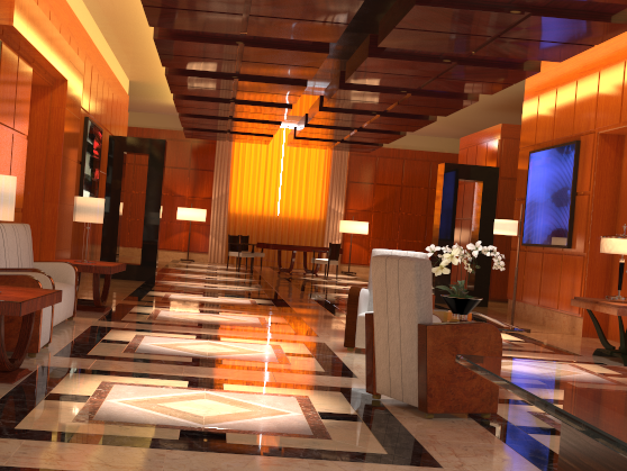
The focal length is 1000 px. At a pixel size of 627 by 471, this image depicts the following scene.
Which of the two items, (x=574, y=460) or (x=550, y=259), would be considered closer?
(x=574, y=460)

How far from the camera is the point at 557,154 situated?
46.8 feet

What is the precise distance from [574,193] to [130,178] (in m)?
17.5

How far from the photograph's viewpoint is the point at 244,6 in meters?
10.1

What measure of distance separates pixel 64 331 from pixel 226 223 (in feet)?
65.1

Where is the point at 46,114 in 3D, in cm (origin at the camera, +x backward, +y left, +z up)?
(-1231, 334, 152)

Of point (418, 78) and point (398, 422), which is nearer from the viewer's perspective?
point (398, 422)

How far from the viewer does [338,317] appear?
42.6ft

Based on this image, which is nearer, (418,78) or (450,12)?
(450,12)

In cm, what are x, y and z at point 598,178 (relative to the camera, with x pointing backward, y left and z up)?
(-1306, -366, 73)

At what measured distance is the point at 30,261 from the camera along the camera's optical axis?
374 inches

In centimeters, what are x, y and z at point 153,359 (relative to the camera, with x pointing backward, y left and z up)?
(-761, 123, -95)

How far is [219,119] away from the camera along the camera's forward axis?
20.8 metres

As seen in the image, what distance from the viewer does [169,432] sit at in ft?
16.4

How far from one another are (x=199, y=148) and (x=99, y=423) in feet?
79.2

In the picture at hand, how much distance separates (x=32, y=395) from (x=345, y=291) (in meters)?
13.7

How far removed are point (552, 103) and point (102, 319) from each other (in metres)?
7.83

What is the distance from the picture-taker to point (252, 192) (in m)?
28.9

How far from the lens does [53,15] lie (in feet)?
38.8

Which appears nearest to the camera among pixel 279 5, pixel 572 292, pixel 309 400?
pixel 309 400

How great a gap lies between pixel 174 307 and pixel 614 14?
6.16m

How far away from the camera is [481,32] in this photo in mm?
10478

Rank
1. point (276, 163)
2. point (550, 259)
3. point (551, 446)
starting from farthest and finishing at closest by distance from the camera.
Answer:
point (276, 163), point (550, 259), point (551, 446)
